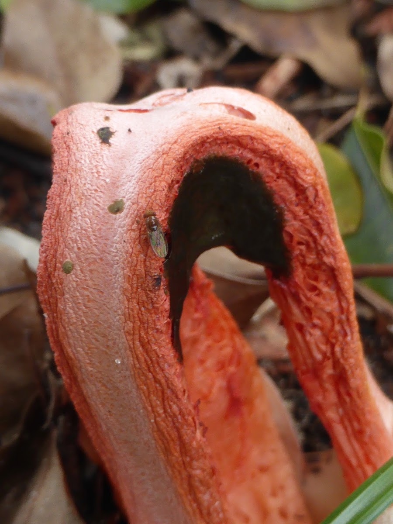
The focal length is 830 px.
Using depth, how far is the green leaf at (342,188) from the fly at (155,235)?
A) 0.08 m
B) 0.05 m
B) 0.05 m
